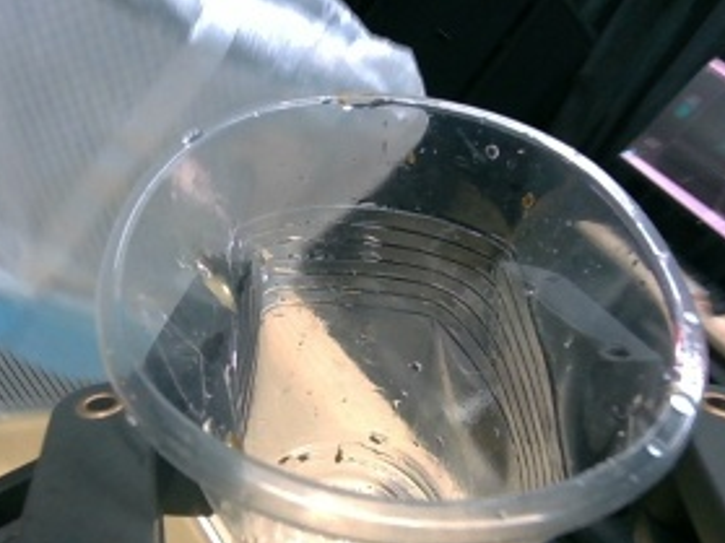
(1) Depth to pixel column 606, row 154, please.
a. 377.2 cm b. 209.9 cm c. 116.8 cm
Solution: b
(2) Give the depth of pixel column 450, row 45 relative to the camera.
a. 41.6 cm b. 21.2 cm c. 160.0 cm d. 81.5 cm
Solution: c
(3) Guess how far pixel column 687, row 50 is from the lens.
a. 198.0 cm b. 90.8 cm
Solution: a
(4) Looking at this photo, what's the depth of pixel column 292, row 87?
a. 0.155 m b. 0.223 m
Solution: a
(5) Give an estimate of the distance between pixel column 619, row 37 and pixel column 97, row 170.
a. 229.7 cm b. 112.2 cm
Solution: a
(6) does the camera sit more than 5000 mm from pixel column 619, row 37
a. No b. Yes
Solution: a
